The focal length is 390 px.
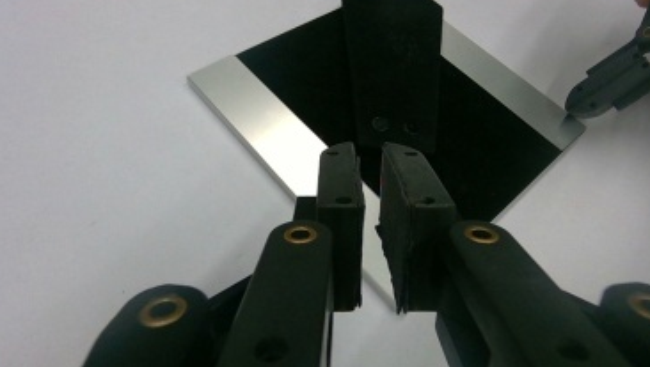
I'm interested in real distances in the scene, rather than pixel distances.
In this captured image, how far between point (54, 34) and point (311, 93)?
150mm

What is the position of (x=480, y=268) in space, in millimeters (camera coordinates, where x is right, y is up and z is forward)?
(27, -15, 66)

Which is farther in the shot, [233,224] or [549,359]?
[233,224]

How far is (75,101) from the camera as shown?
0.660ft

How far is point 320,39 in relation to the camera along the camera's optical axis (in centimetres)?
24.0

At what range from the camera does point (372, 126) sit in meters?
0.20

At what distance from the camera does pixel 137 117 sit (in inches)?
7.83

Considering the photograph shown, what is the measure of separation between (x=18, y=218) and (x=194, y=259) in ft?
0.25

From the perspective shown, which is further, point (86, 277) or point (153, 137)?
point (153, 137)

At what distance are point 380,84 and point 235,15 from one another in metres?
0.10

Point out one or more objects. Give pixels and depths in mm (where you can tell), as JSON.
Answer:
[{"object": "darker black band", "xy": [391, 61]}, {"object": "shiny silver strip", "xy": [260, 114], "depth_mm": 205}]

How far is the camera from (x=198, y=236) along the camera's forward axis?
6.60 inches

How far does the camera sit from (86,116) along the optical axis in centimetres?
19.7

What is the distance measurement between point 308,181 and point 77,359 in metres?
0.11

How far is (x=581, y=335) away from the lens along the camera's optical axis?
0.05 metres

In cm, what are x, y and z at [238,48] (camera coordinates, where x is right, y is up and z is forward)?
(-5.1, 7.9, 23.2)

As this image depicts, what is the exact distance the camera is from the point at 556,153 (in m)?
0.21

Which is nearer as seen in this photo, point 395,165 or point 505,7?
point 395,165
